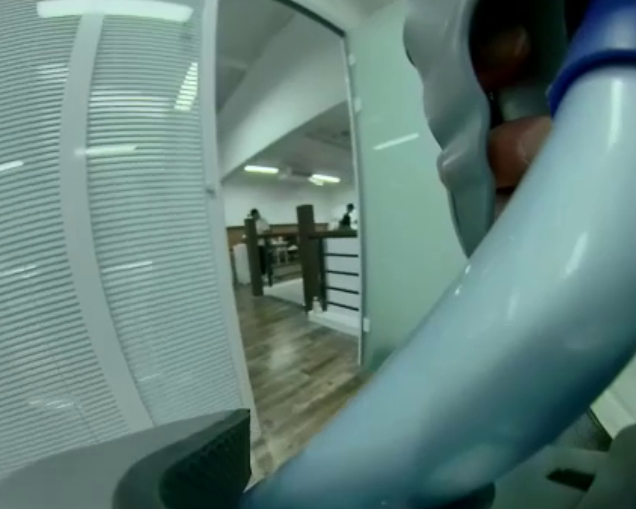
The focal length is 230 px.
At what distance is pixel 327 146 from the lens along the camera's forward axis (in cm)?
467.8

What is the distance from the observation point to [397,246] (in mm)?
1377

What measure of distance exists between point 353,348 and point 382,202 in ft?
4.195

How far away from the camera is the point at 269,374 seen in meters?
1.592

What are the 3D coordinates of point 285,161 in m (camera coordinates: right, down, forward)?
(-0.652, -1.958, 4.733)

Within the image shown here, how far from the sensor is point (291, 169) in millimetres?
4819

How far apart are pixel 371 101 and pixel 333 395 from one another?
1925 mm

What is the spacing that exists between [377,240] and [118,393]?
156.2 cm

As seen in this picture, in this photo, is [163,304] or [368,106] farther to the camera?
[368,106]

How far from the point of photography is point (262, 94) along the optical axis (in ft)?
9.747

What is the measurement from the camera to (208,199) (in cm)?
83.1

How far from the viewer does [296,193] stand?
4.978 meters

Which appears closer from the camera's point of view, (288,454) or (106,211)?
(106,211)

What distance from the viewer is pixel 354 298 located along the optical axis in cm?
241.9

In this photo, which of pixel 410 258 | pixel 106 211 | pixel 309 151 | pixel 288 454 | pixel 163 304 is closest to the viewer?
pixel 106 211

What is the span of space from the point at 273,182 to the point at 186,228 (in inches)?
173.19

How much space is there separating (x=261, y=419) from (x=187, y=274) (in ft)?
3.279

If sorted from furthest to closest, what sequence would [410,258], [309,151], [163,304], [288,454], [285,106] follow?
[309,151] → [285,106] → [410,258] → [288,454] → [163,304]

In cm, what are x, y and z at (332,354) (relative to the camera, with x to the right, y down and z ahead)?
(13.5, 86.7, 185.3)

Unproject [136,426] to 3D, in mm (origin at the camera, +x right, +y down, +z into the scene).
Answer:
(-726, 654, 576)

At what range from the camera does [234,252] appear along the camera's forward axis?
479.6 centimetres

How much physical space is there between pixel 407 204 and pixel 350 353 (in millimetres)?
1299

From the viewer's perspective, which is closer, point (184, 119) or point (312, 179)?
point (184, 119)
